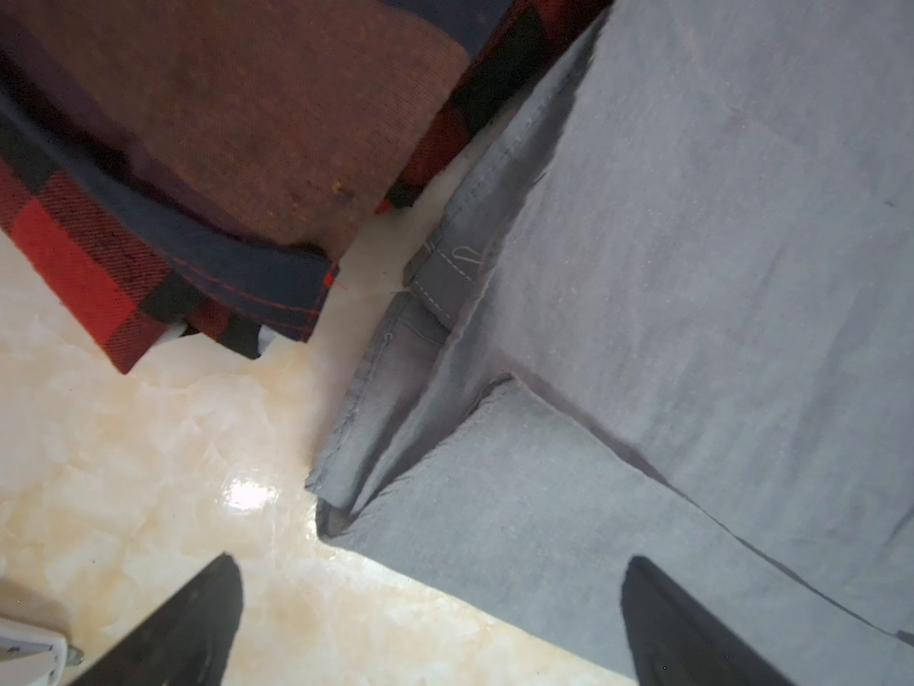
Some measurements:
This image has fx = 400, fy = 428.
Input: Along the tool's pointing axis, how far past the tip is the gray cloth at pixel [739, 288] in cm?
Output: 11.3 centimetres
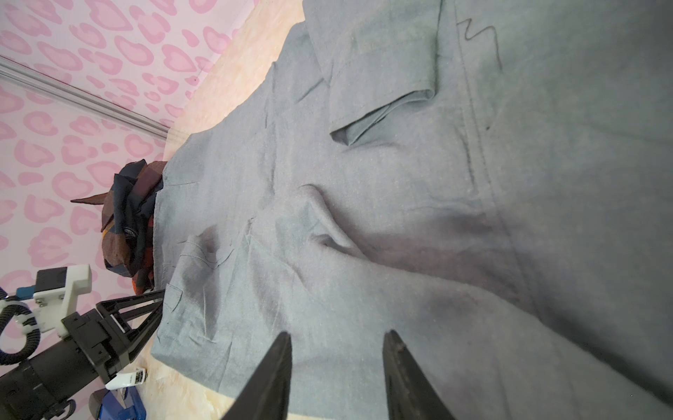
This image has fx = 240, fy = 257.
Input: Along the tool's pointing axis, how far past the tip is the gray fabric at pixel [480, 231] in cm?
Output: 4.0 centimetres
